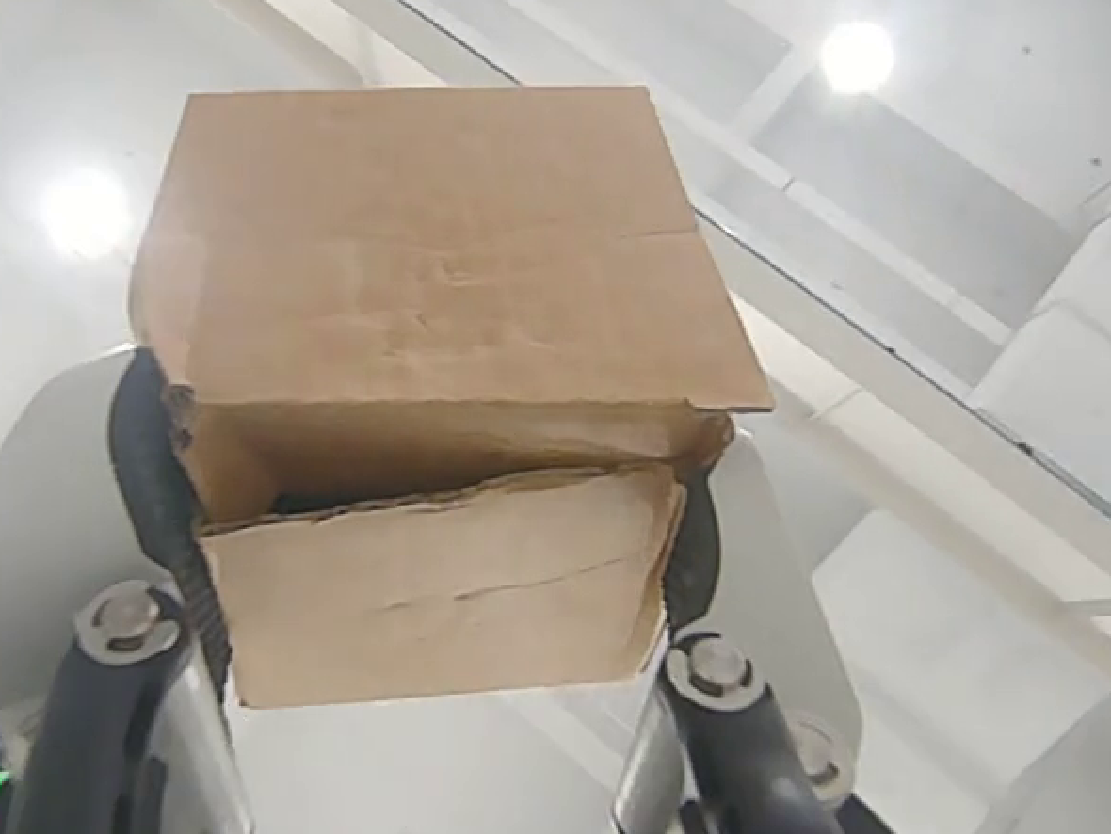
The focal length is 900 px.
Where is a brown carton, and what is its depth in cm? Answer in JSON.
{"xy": [449, 341], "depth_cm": 11.4}
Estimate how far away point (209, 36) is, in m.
6.328
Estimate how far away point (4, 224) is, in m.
6.104
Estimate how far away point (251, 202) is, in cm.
13.1
